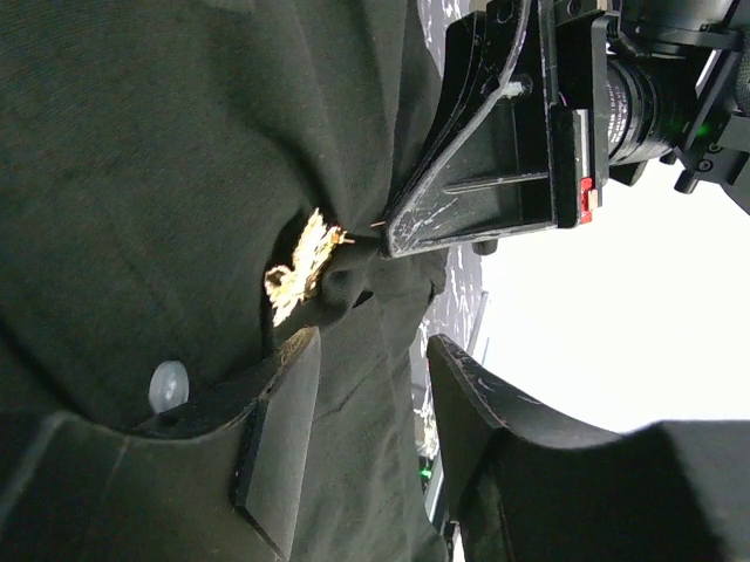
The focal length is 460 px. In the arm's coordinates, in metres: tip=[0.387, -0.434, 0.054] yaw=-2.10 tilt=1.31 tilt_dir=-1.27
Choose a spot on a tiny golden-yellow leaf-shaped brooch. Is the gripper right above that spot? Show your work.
Tiny golden-yellow leaf-shaped brooch: pixel (290, 286)
Going straight down, the gripper lands at: (295, 337)
Offset right in the image ≈ -0.004 m
Offset up in the image ≈ 0.019 m
Image right, in the arm's axes = (cos(yaw), sin(yaw)) = (cos(-2.10), sin(-2.10)) = (-0.505, -0.863)
Image up, in the arm's axes = (-sin(yaw), cos(yaw)) = (0.863, -0.505)
Move = offset right · image right + offset up · image up = -0.004 · (-0.505, -0.863) + 0.019 · (0.863, -0.505) = (0.018, -0.006) m
Target = tip + move = (0.387, -0.434) + (0.018, -0.006) = (0.405, -0.440) m
Distance to move = √(0.018² + (-0.006)²) = 0.019 m
Lined up (within 0.02 m)? 0.019 < 0.02, so yes
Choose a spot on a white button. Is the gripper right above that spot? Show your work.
White button: pixel (170, 385)
Going straight down, the gripper lands at: (295, 337)
Offset right in the image ≈ -0.057 m
Offset up in the image ≈ -0.002 m
Image right, in the arm's axes = (cos(yaw), sin(yaw)) = (cos(-2.10), sin(-2.10)) = (-0.505, -0.863)
Image up, in the arm's axes = (-sin(yaw), cos(yaw)) = (0.863, -0.505)
Move = offset right · image right + offset up · image up = -0.057 · (-0.505, -0.863) + (-0.002) · (0.863, -0.505) = (0.027, 0.050) m
Target = tip + move = (0.387, -0.434) + (0.027, 0.050) = (0.414, -0.384) m
Distance to move = √(0.027² + 0.050²) = 0.057 m
Lined up (within 0.02 m)? 0.057 ≥ 0.02, so no
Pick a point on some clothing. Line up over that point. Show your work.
Clothing: pixel (178, 134)
Going straight down, the gripper lands at: (295, 337)
Offset right in the image ≈ -0.057 m
Offset up in the image ≈ 0.056 m
Image right, in the arm's axes = (cos(yaw), sin(yaw)) = (cos(-2.10), sin(-2.10)) = (-0.505, -0.863)
Image up, in the arm's axes = (-sin(yaw), cos(yaw)) = (0.863, -0.505)
Move = offset right · image right + offset up · image up = -0.057 · (-0.505, -0.863) + 0.056 · (0.863, -0.505) = (0.077, 0.021) m
Target = tip + move = (0.387, -0.434) + (0.077, 0.021) = (0.464, -0.413) m
Distance to move = √(0.077² + 0.021²) = 0.080 m
Already lined up (within 0.02 m)? 0.080 ≥ 0.02, so no
